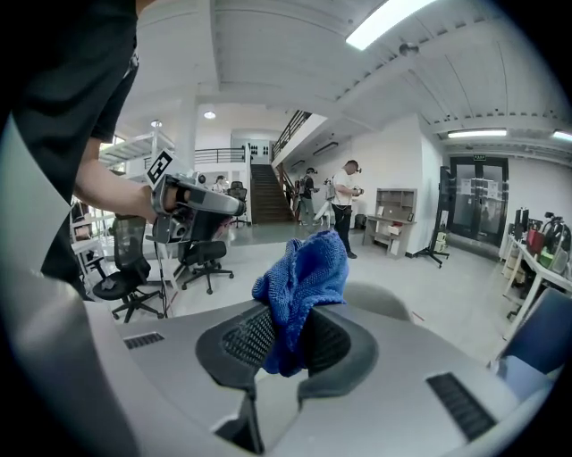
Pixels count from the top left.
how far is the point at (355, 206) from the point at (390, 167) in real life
133 cm.
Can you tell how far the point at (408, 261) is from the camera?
205 cm.
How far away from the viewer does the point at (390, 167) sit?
241 cm.
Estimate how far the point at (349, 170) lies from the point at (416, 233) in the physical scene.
180 cm.
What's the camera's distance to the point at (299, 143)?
357 cm.
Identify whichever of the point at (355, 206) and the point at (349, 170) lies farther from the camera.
The point at (355, 206).
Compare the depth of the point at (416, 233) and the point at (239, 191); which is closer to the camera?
The point at (416, 233).
